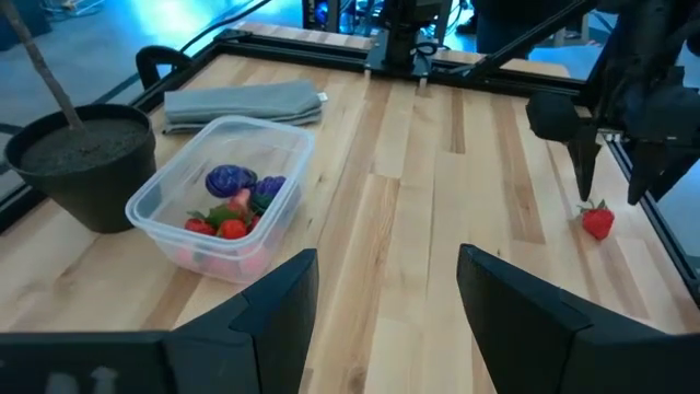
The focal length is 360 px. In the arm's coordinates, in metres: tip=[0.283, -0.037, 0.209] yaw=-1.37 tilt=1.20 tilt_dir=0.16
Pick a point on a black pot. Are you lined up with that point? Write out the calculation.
Black pot: at (82, 164)
Spot straight below the gripper: below the picture
Gap right in the picture ≈ -0.257 m
Gap up in the picture ≈ 0.202 m
Picture right, in the arm's axes = (cos(yaw), sin(yaw)) = (cos(-1.37), sin(-1.37)) = (0.199, -0.980)
Picture up, in the arm's axes = (-sin(yaw), cos(yaw)) = (0.980, 0.199)
Move = gap right * picture right + gap up * picture up = -0.257 * (0.199, -0.980) + 0.202 * (0.980, 0.199) = (0.147, 0.292) m
Target = tip + move = (0.283, -0.037) + (0.147, 0.292) = (0.430, 0.255) m
Length of the move = sqrt(0.147^2 + 0.292^2) = 0.327 m
Lined up (within 0.02 m)? 0.327 >= 0.02, so no
